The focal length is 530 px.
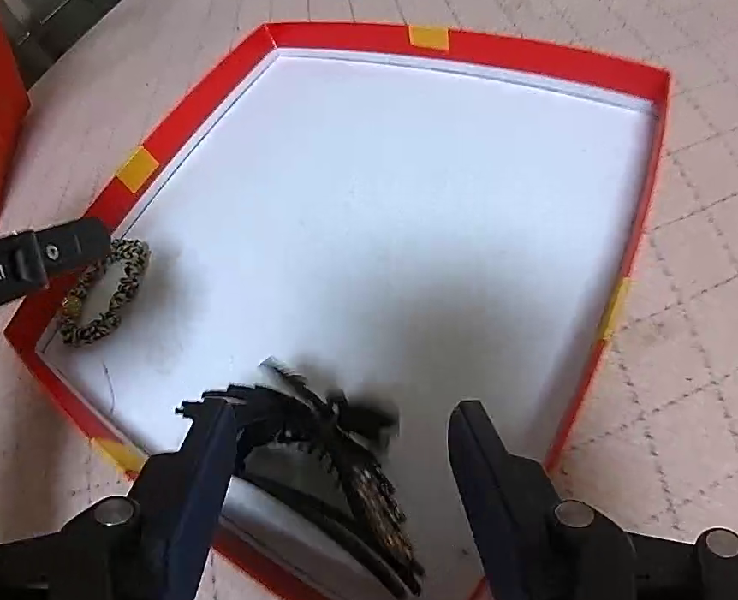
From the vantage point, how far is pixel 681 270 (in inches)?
7.40

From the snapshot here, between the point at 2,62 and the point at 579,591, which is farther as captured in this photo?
the point at 2,62

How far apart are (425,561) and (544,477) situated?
0.091m

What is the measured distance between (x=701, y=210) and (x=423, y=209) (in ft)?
0.421

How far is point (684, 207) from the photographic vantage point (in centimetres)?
20.0

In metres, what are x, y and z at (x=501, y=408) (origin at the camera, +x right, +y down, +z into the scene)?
(0.047, 0.038, 0.179)

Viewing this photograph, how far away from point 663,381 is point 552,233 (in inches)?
2.98

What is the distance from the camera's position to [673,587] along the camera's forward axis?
6.3 centimetres

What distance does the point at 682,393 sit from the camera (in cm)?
16.5

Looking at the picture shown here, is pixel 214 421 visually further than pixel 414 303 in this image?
No

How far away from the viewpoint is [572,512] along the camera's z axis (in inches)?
2.99

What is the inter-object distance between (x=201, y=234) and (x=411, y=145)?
0.116 metres

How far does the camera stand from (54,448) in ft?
0.750

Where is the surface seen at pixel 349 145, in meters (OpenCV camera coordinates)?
(-0.010, -0.080, 0.265)

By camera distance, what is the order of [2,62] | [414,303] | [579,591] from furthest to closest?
[2,62] → [414,303] → [579,591]

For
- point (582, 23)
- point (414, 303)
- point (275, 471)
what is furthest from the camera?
point (582, 23)

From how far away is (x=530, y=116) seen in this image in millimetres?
243

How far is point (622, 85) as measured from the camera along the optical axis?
0.224 m

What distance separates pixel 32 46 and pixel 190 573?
1070 mm

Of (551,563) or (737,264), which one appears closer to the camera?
(551,563)

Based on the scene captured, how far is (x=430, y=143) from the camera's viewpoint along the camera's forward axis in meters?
0.251

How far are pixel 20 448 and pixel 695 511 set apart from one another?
31.8 cm

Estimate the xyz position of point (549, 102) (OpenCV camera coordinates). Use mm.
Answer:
(93, -100, 245)
